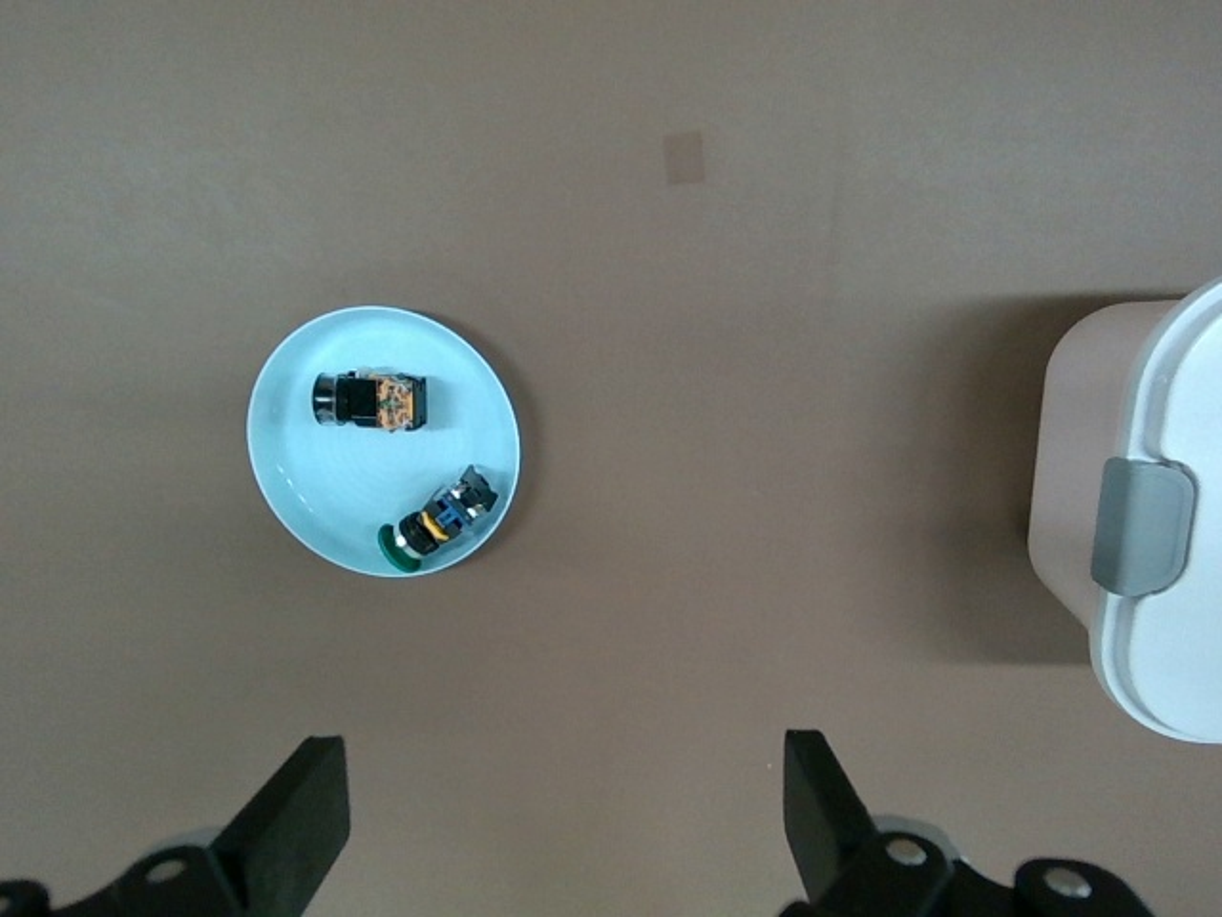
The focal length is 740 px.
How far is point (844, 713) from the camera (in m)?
0.542
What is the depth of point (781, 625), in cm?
52.8
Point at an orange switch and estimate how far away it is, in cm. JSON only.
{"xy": [373, 400], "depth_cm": 47.2}
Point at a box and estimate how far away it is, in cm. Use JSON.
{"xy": [1165, 535], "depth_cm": 34.0}
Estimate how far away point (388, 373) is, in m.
0.497
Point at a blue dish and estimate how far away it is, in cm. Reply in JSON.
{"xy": [306, 499], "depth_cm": 51.8}
